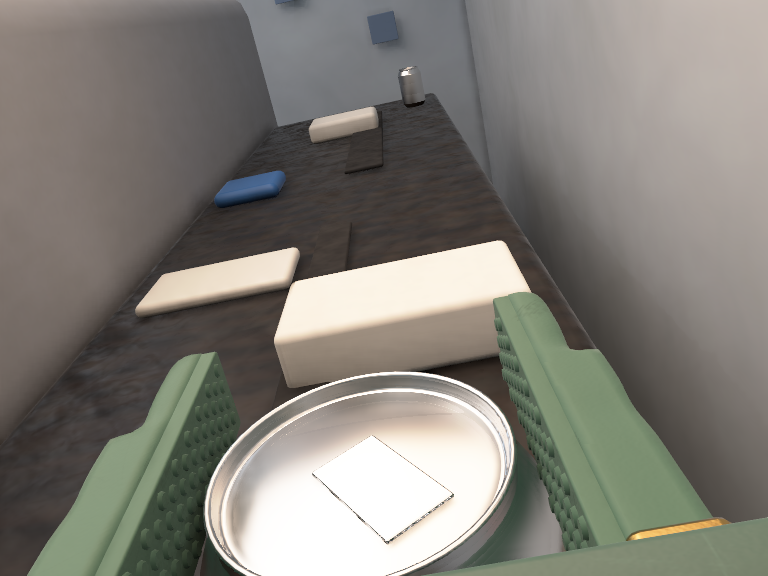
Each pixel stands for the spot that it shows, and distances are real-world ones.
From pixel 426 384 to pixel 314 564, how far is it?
4.7 centimetres

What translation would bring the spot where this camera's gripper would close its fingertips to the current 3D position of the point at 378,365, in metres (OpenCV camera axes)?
(0.000, 0.049, 0.414)

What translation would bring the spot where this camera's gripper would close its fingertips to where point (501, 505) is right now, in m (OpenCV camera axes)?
(0.023, 0.017, -0.049)

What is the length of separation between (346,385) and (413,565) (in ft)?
0.176

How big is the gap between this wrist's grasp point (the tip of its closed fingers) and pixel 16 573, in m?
0.418

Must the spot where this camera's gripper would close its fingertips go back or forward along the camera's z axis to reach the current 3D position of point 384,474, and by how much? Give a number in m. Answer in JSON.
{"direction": "back", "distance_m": 0.035}

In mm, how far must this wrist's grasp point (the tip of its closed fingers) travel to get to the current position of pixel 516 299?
38

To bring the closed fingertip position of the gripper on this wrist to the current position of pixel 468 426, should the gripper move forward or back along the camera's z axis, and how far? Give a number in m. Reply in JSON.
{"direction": "back", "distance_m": 0.026}

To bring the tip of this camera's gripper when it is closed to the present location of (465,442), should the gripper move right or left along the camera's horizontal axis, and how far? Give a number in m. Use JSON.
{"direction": "right", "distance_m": 0.020}

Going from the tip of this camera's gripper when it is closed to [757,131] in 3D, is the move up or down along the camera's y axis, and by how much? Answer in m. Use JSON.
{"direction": "up", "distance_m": 0.174}

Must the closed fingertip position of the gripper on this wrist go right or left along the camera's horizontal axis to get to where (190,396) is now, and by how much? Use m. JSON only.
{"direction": "left", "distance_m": 0.033}

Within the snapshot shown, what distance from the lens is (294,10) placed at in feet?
8.957

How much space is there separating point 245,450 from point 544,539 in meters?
0.059

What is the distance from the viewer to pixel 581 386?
0.107 meters

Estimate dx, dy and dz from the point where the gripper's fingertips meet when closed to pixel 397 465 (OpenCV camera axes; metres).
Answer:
(0.007, 0.015, -0.034)

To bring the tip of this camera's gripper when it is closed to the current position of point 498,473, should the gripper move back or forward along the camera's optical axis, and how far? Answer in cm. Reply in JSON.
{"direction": "back", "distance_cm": 3.9}

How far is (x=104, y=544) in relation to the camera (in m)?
0.095

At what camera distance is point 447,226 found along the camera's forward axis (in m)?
0.912

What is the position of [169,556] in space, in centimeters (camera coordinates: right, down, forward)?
(-3.4, 4.2, 10.5)

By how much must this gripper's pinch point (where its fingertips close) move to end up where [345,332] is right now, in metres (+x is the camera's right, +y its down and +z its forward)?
(-0.027, 0.020, 0.402)
